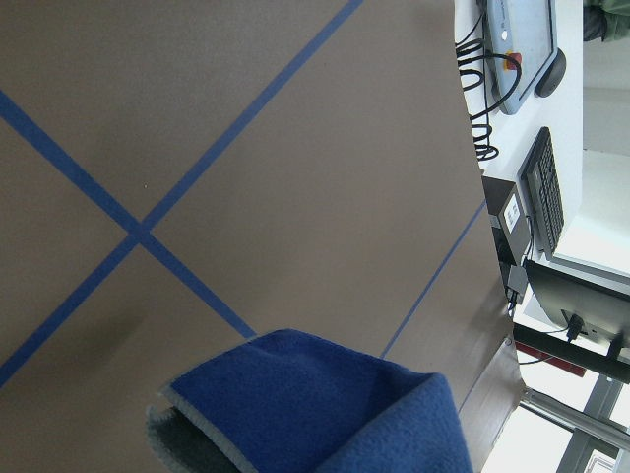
does pixel x=215, y=226 sit further than 50cm away from the lens
True or false?

False

Do you think pixel x=249, y=149 or pixel x=143, y=199 is closer to the camera?

pixel x=143, y=199

Estimate depth: pixel x=575, y=201. (in cm) Digits only.

152.2

Distance from pixel x=428, y=158 to pixel x=215, y=226? (in cm) Digits only.

31.2

